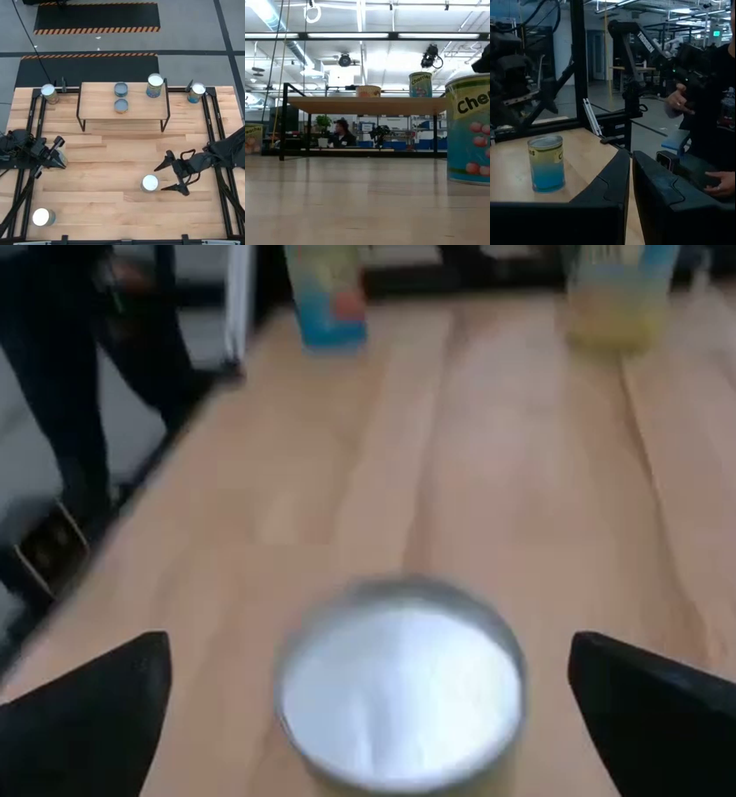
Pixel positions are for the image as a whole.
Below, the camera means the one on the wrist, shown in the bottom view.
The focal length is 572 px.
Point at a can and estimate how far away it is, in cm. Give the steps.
Position in the image: (403, 695)
Edge pixels: (281, 721), (523, 721)
Size in pixels = 523 − 281 = 242 px
Actual size ≈ 6.2 cm
Distance = focal length × actual size ÷ size in pixels = 572 × 6.2 ÷ 242 = 14.7 cm
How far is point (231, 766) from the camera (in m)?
0.24
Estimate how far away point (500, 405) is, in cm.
42.1
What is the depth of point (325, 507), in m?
0.36
